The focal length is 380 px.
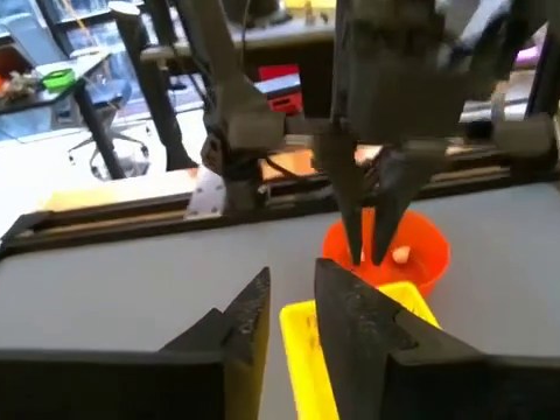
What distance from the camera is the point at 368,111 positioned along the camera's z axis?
184 millimetres

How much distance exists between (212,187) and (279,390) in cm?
31.8

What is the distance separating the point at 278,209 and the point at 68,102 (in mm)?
2396

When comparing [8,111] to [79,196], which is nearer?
[79,196]

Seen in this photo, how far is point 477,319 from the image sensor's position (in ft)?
1.147

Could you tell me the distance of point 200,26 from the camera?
39.0 centimetres

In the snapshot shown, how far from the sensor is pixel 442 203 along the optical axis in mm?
479

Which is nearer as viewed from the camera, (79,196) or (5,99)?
(79,196)

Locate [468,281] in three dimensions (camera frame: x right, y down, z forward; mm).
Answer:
(184, 71, 384)

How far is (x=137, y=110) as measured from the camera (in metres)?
2.692

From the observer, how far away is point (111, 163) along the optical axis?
2.177 meters

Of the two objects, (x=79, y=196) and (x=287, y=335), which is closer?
(x=287, y=335)

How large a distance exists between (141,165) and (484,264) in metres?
2.454

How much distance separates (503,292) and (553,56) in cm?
24.5

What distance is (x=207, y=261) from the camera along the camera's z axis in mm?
456

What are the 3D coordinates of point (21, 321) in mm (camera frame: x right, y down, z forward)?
(-303, 131, 416)

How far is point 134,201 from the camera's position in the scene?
57.0cm

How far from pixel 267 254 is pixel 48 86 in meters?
1.718

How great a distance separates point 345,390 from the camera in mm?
79

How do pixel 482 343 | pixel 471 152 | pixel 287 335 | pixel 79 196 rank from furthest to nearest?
pixel 79 196 > pixel 471 152 > pixel 482 343 > pixel 287 335

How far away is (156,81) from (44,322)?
5.997ft

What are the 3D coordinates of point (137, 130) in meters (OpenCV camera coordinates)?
(-1.110, -0.618, 2.851)

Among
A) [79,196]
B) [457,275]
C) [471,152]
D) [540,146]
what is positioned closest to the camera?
[540,146]
